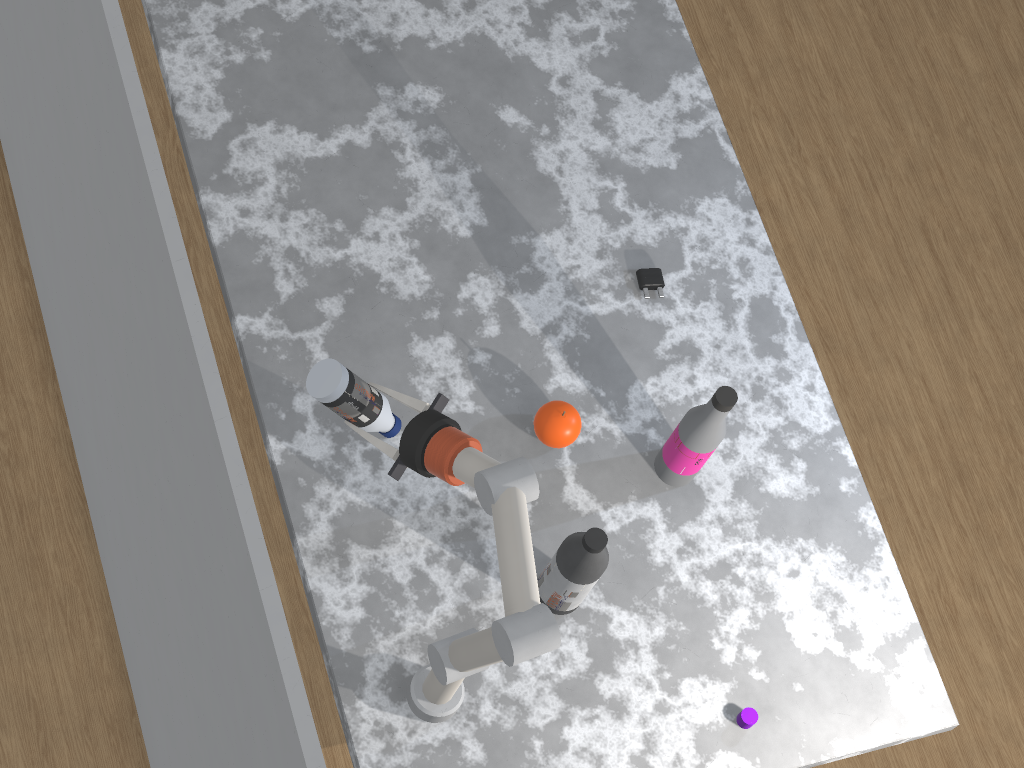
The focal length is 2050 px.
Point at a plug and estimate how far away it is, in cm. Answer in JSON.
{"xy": [650, 281], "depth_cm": 295.0}
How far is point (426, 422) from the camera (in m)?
2.427
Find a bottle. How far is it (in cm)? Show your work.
Position in the image: (573, 570)
Edge pixels: (554, 554), (594, 584)
Span in pixels = sqrt((594 - 554)^2 + (584 - 554)^2) = 50 px
Actual span ≈ 6.3 cm
Distance = focal length * actual span / span in pixels = 2050 * 6.3 / 50 = 258.3 cm
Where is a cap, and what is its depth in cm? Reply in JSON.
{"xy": [747, 718], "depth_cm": 268.6}
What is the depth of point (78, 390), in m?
3.395
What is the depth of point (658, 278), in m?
2.956
